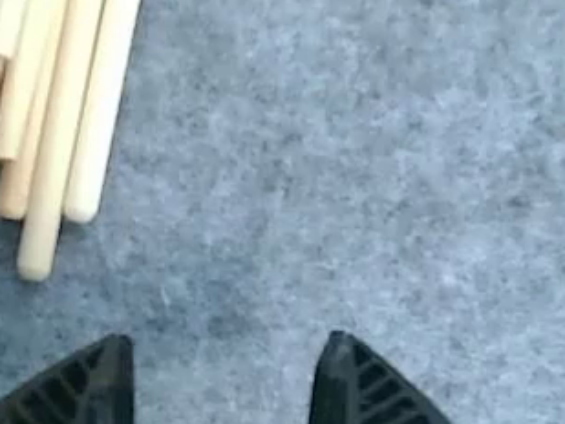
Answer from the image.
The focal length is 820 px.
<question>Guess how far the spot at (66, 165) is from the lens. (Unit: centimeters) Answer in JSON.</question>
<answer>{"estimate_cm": 12.6}</answer>
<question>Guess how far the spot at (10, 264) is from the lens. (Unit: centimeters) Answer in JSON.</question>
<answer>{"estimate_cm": 12.8}</answer>
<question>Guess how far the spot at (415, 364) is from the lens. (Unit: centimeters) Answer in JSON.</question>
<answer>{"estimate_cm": 14.3}</answer>
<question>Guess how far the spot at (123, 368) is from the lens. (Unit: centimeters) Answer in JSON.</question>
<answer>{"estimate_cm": 11.3}</answer>
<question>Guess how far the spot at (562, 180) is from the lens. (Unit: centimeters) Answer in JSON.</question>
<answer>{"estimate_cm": 15.1}</answer>
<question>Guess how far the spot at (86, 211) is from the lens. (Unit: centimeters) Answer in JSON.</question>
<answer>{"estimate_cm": 12.7}</answer>
